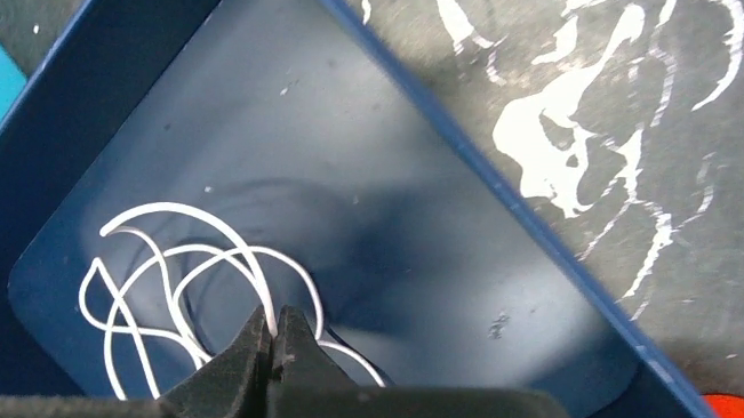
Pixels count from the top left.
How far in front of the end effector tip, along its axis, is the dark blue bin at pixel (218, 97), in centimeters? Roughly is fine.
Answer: approximately 7 cm
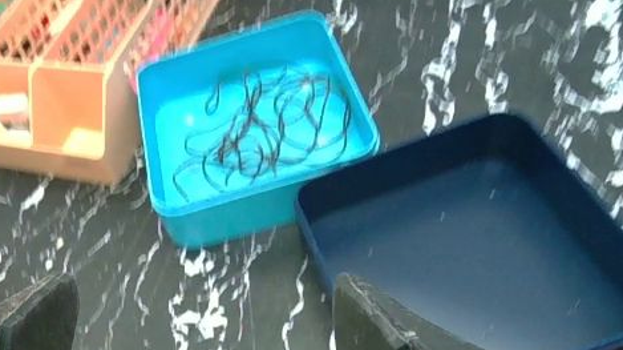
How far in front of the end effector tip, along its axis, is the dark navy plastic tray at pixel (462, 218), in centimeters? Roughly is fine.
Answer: approximately 20 cm
